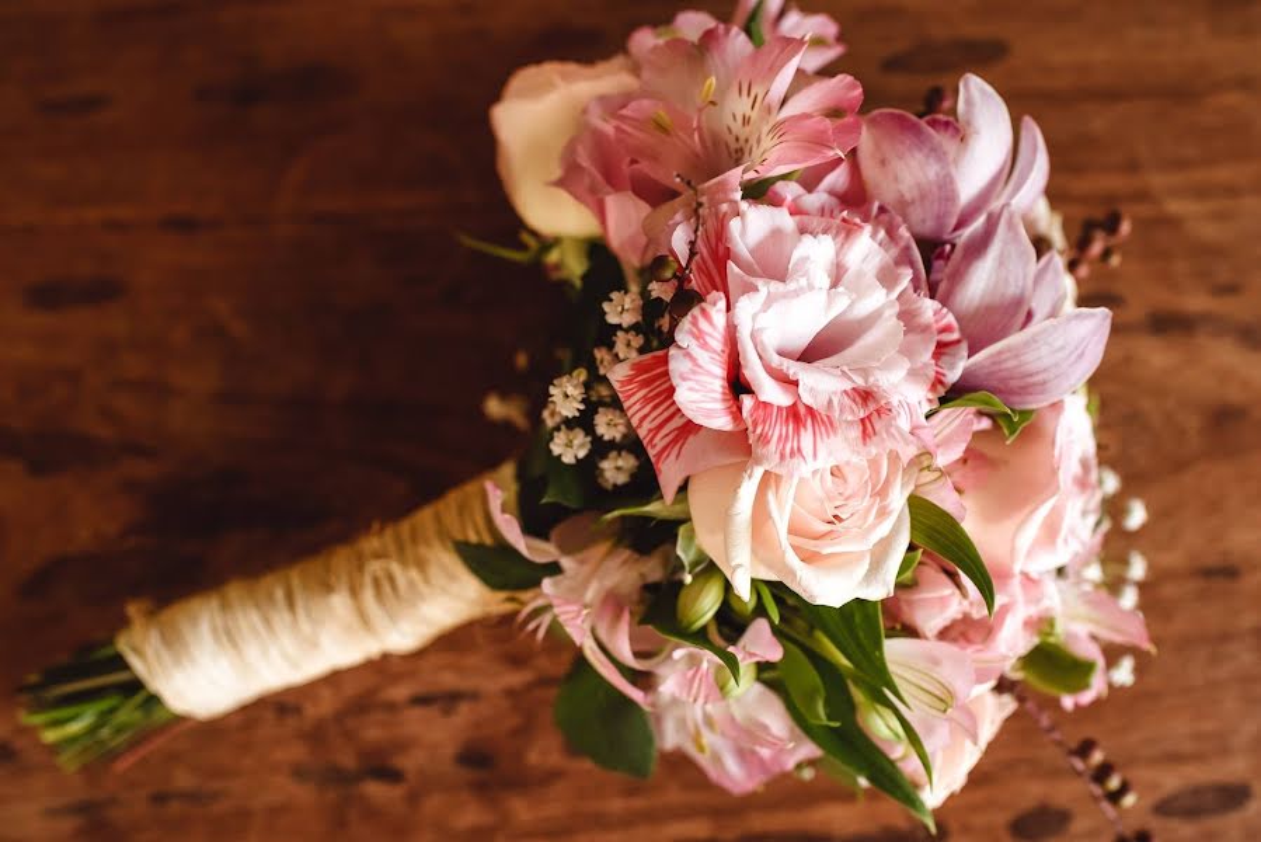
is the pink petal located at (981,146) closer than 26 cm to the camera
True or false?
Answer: false
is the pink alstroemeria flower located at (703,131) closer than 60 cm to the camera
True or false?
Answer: true
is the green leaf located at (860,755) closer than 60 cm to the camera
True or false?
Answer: true
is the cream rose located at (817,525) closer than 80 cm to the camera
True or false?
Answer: true
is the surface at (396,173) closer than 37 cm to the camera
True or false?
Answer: false
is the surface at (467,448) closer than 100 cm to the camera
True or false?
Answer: true
